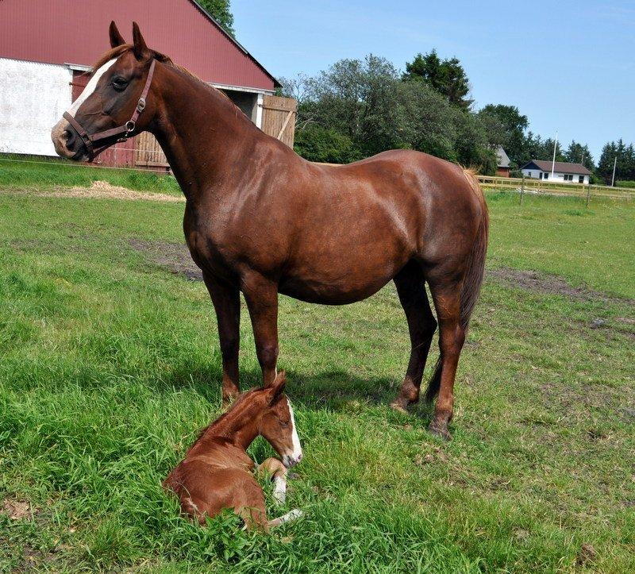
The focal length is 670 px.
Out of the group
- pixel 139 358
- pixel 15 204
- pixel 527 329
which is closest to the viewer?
pixel 139 358

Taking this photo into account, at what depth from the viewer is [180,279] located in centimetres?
927

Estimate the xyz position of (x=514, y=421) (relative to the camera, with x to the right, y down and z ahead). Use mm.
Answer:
(1536, 1045, 5234)

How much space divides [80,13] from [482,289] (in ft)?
62.9

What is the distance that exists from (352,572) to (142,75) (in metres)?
2.99

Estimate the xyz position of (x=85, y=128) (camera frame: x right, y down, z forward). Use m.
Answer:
(-1.37, -0.94, 3.97)

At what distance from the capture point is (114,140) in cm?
406

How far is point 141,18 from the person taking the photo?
2481cm

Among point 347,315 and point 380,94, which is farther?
point 380,94

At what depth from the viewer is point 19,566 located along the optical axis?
9.89 ft

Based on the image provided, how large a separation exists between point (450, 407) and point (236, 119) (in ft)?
8.32

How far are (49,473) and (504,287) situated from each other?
28.3 ft

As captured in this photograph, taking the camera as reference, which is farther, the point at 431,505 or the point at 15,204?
the point at 15,204

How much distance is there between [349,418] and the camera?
189 inches

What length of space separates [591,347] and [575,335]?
1.80ft

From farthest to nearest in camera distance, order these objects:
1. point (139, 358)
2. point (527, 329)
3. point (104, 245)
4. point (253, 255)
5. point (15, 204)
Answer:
point (15, 204)
point (104, 245)
point (527, 329)
point (139, 358)
point (253, 255)

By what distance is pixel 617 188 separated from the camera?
43656 mm

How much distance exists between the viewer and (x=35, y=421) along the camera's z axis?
154 inches

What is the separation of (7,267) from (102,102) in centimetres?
498

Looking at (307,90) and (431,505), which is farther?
(307,90)

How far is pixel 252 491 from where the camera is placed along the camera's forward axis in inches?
129

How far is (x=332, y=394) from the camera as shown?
5387mm

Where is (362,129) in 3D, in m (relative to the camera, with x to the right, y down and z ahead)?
(3.10, -10.94, 46.53)
